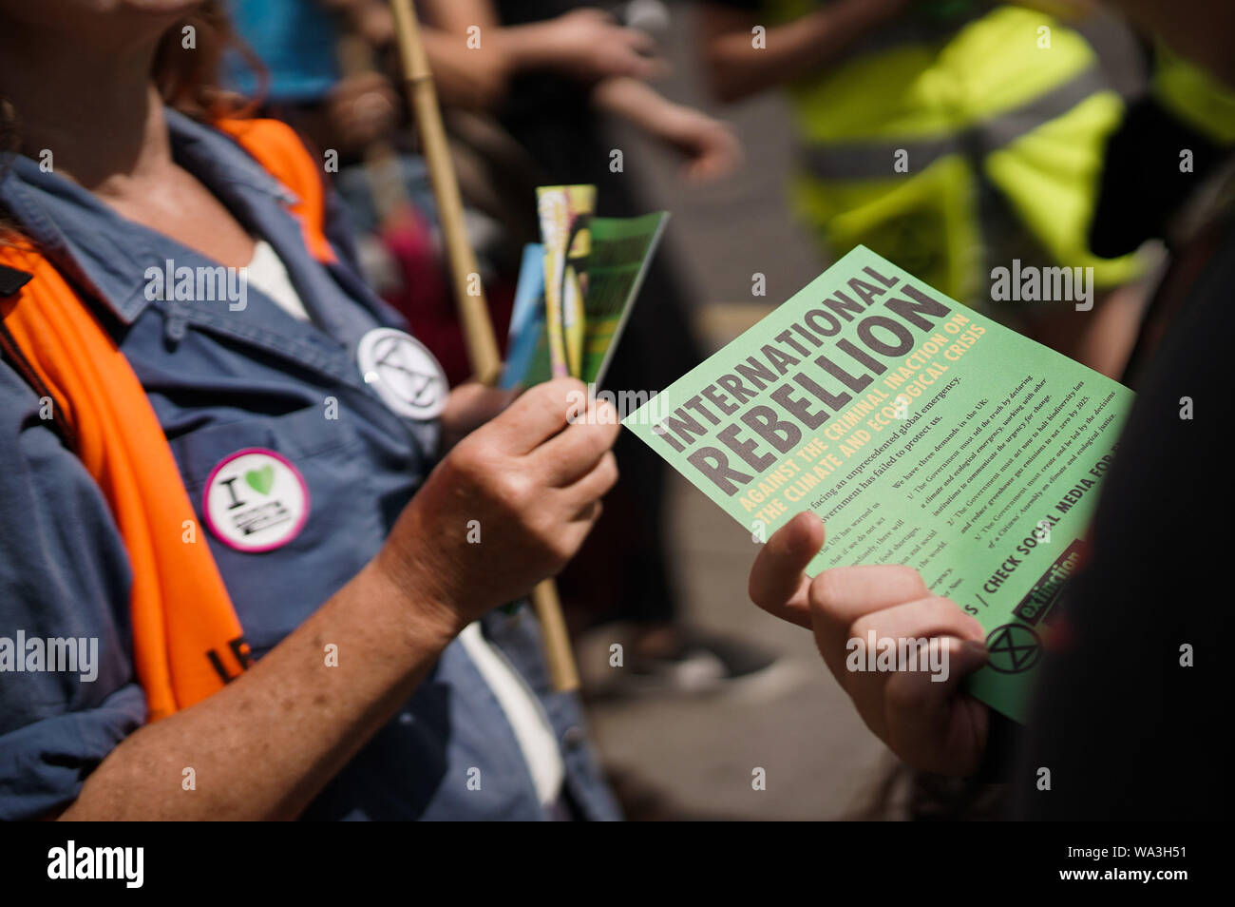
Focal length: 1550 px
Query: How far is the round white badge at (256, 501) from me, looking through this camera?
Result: approximately 801 mm
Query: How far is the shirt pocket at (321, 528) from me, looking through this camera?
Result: approximately 830 mm
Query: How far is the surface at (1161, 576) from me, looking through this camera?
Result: approximately 520 mm
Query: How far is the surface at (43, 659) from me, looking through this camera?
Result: approximately 728 mm
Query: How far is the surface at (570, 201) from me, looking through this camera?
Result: approximately 825 mm
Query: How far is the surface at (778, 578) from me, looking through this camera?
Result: approximately 700 mm
